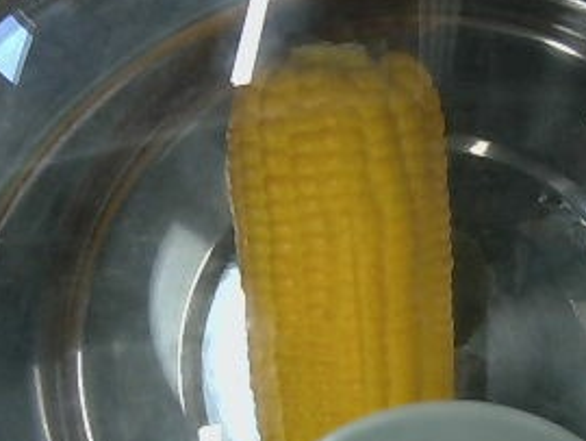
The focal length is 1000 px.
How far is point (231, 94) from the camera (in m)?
0.215
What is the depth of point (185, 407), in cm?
27.5
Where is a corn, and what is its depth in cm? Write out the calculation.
Position in the image: (335, 142)
Edge pixels: (240, 266), (448, 244)
Size in the image = sqrt((448 - 240)^2 + (266 - 244)^2) = 209 px
Physical size ≈ 4.7 cm
Distance = focal length * physical size / size in the image = 1000 * 4.7 / 209 = 22.5 cm
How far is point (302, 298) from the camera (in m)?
0.222
